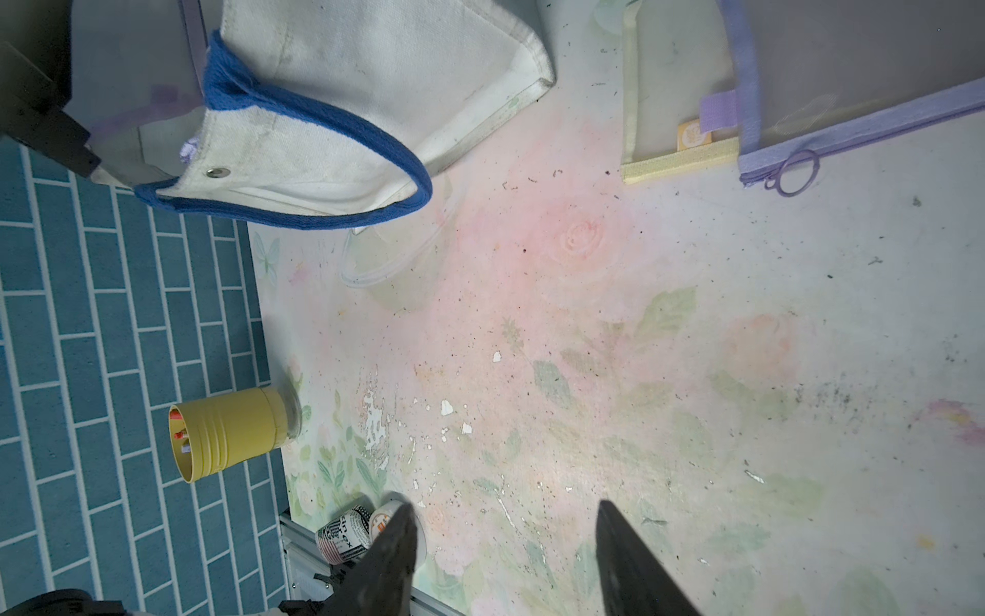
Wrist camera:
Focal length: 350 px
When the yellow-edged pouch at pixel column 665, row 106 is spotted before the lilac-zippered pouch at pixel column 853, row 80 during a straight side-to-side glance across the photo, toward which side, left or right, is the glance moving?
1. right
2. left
1. right
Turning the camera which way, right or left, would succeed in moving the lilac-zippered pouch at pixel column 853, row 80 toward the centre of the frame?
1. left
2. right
2. right
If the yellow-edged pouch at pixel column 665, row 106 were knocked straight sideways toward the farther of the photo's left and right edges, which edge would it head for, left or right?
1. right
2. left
2. left
